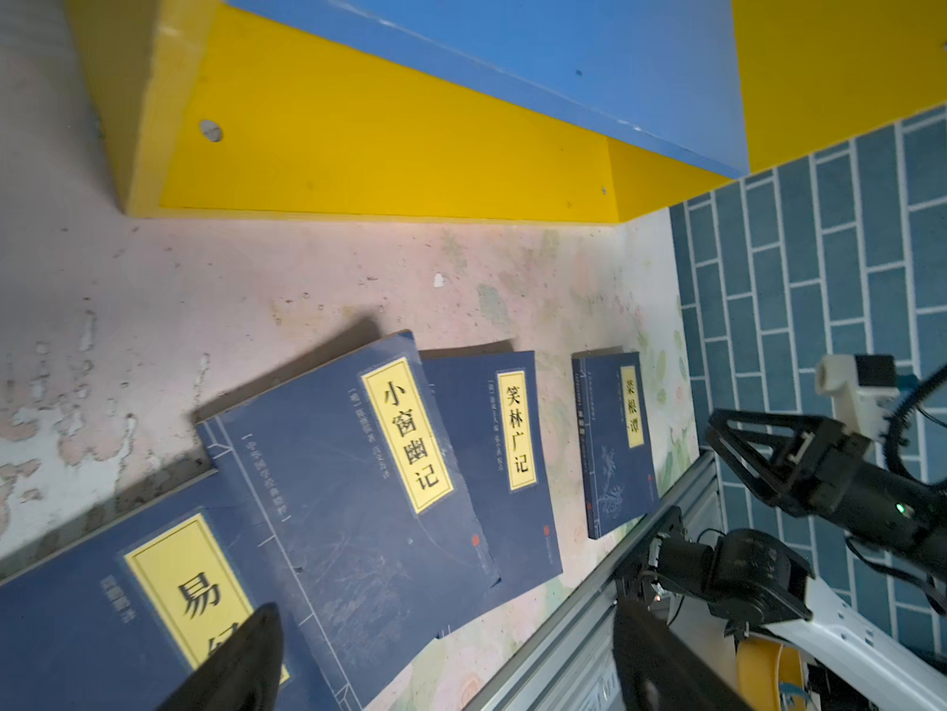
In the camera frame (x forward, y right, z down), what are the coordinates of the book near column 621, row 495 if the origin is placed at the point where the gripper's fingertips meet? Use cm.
(37.5, 20.7, 6.6)

